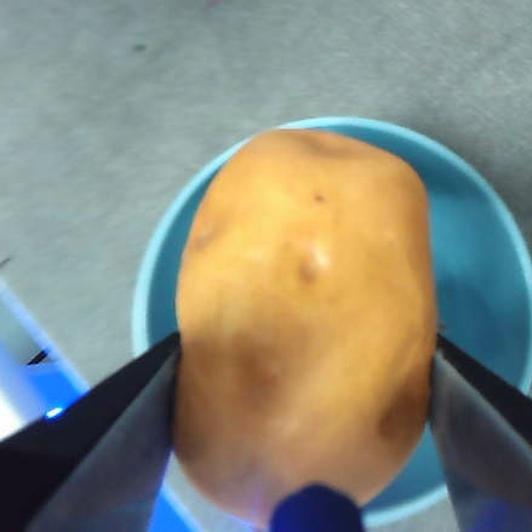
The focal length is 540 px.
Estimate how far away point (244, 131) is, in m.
0.228
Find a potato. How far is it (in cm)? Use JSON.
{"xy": [307, 321], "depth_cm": 9.7}
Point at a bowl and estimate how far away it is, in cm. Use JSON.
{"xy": [496, 278], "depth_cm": 17.5}
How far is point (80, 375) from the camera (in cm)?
22.9
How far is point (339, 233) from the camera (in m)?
0.101
